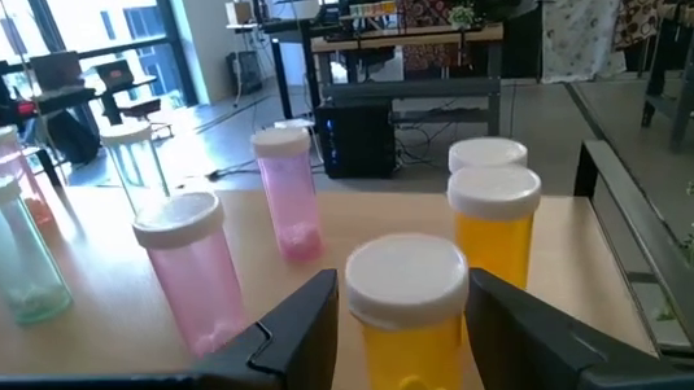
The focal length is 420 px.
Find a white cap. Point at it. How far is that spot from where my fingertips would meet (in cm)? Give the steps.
Where the fingertips would meet: at (408, 284), depth ≈ 10.9 cm
White cap: at (357, 305), depth ≈ 8.6 cm
Ahead = object depth − fingertip depth = 8.6 − 10.9 = -2.3 cm
Right of the fingertips ≈ -1.3 cm
Down from the fingertips ≈ 0.0 cm
Total distance = √(ahead² + right² + down²) = √((-2.3)² + (-1.3)² + 0.0²) = 2.6 cm
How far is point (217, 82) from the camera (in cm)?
522.9
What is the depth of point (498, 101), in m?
2.853
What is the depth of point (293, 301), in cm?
8.4
